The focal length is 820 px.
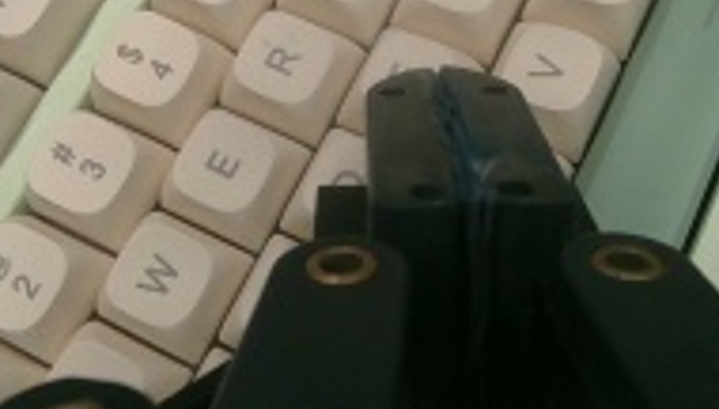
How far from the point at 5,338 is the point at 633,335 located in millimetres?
92

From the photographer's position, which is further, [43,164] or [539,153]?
[43,164]

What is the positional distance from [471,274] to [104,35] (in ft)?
0.270

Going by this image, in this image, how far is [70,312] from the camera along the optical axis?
0.395 ft

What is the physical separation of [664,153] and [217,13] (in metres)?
0.071

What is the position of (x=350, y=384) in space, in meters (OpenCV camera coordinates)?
(-0.001, 0.014, 0.063)

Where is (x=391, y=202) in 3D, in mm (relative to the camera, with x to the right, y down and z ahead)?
(3, 0, 83)

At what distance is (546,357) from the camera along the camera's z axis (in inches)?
3.38

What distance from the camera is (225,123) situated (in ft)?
0.409

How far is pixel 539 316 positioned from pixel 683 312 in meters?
0.018

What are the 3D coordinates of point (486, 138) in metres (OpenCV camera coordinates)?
(0.014, -0.007, 0.092)

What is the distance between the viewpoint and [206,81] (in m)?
0.128

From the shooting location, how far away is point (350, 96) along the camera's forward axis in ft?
0.412

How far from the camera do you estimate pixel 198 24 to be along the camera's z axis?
0.430ft

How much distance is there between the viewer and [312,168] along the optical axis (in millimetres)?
122

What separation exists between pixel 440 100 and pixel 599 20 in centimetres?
3.5

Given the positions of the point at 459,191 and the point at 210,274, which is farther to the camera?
the point at 210,274

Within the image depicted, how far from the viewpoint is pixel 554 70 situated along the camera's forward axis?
119 millimetres

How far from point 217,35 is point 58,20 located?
0.086ft

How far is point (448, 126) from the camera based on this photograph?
9.7 cm

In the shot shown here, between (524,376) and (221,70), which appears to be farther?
(221,70)
